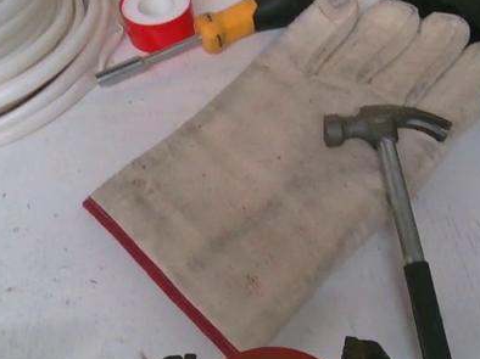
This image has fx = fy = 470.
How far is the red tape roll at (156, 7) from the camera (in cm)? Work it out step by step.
True span ≈ 4.8 cm
Edge pixels: (123, 23), (191, 5)
Span in the image = √((191 − 123)² + (23 − 5)²) = 70 px
Depth = focal length × true span ÷ span in the image = 470 × 4.8 ÷ 70 = 32.2 cm
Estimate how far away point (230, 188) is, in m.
0.257
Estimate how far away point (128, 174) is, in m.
0.267
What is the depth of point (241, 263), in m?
0.231
